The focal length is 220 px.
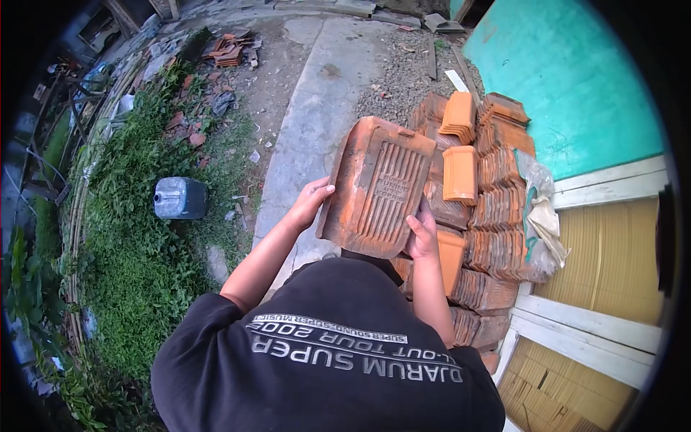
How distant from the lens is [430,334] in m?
0.288

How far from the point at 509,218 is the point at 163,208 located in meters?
1.918

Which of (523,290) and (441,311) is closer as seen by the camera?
(441,311)

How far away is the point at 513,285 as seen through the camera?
2.822 ft

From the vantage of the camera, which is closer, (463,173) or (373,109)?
(463,173)

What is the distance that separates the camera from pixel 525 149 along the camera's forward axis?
0.751m

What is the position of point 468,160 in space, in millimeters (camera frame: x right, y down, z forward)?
(642, -377, 896)

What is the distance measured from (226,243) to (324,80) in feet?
5.094

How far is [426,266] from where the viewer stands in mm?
489

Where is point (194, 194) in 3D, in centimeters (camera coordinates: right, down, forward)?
(-95.5, -29.2, 124.1)

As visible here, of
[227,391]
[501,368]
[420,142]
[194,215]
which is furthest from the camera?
[194,215]

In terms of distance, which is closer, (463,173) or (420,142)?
(420,142)

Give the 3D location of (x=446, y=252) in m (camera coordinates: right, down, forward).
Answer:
(0.514, 0.066, 0.953)

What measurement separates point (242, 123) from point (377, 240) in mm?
1702

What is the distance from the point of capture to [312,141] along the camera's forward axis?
1550 mm

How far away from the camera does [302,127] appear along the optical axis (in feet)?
5.053

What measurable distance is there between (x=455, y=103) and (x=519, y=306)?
116.4 cm

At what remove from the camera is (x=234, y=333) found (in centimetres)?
22.6

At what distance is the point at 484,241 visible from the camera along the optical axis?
92.6cm

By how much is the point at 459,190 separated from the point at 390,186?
0.671 meters

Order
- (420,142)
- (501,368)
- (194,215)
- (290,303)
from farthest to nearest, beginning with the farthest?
(194,215)
(501,368)
(420,142)
(290,303)

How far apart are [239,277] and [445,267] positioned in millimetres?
892

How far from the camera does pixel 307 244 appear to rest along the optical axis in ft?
5.027
